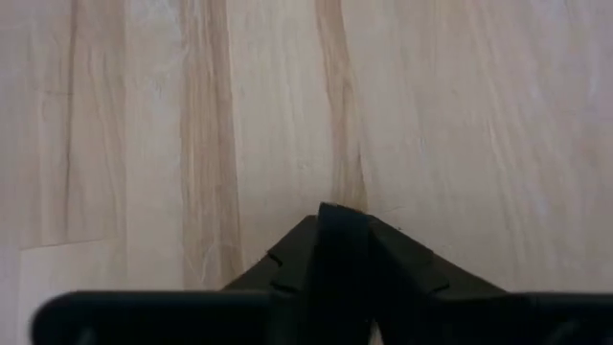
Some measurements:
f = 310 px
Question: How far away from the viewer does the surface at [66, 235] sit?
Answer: 11.7 centimetres

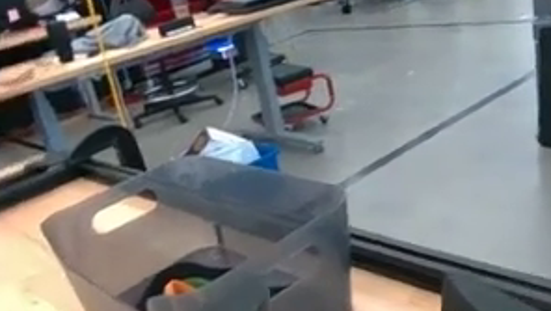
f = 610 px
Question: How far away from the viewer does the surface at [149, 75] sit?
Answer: 431.2 centimetres

